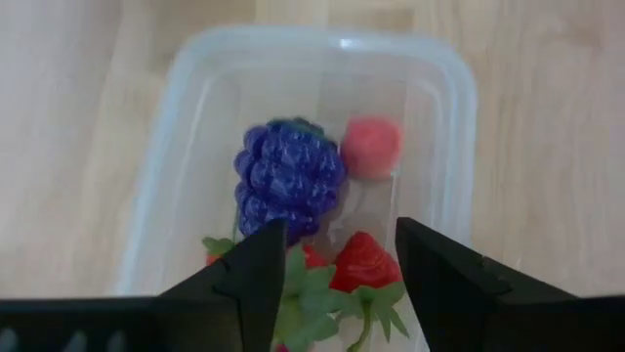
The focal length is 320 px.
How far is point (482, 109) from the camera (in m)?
0.161
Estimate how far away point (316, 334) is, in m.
0.113
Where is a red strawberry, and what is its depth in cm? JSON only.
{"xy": [367, 268], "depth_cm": 12.8}
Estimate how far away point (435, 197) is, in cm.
15.7
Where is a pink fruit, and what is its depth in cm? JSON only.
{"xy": [372, 140], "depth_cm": 13.9}
